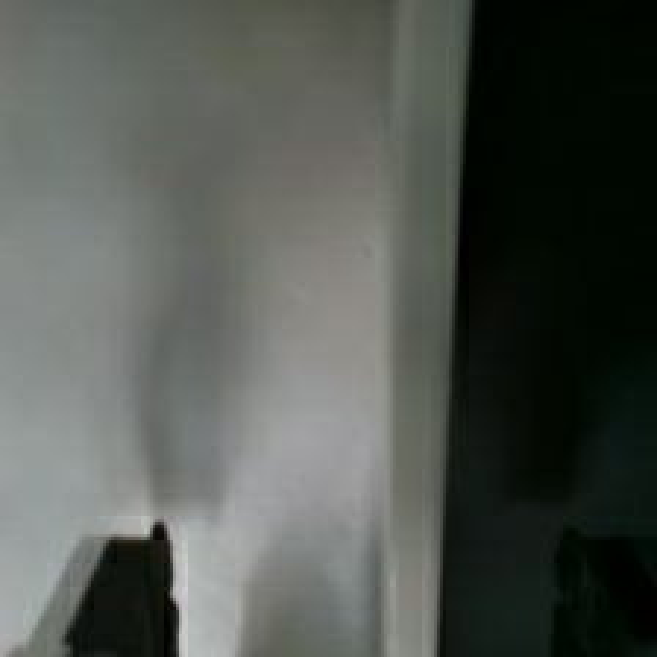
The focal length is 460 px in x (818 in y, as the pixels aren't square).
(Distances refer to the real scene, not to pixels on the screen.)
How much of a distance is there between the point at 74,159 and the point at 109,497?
0.123 ft

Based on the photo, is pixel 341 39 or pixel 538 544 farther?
pixel 538 544

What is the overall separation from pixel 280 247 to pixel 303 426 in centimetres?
2.0

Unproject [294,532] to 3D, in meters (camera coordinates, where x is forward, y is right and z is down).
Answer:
(0.093, -0.008, 0.024)

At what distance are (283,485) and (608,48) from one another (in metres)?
0.072

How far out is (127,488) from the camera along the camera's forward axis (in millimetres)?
92

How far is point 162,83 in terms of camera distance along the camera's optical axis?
7.7 centimetres

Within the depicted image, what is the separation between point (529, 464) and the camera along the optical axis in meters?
0.094

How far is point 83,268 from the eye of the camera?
0.275 feet

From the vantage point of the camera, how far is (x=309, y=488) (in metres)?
0.091

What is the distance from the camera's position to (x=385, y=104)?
76mm

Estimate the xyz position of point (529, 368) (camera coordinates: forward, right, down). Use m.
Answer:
(0.089, 0.038, 0.005)

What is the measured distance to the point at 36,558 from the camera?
9.6 cm

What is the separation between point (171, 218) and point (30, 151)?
0.081 feet

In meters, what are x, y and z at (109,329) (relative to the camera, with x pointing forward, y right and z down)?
(0.086, -0.041, 0.001)

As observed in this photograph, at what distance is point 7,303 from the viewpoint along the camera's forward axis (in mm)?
85

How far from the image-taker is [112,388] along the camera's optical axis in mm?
88

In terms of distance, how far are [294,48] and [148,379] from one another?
4.4cm

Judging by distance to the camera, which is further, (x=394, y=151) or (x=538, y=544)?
(x=538, y=544)

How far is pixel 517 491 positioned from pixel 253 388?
0.055m
